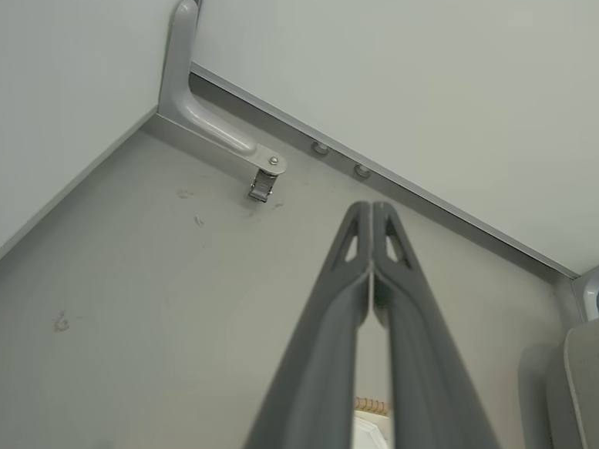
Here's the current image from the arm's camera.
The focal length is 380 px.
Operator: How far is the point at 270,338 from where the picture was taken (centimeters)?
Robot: Roughly 53.5 centimeters.
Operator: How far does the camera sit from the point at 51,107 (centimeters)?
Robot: It's roughly 35.2 centimeters from the lens.
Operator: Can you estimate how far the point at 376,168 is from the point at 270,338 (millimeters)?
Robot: approx 366 millimeters
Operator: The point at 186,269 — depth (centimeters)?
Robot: I'd say 54.8 centimeters.
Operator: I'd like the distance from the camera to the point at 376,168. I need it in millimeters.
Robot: Somewhere near 710 millimeters.
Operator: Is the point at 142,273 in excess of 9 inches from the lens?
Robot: yes
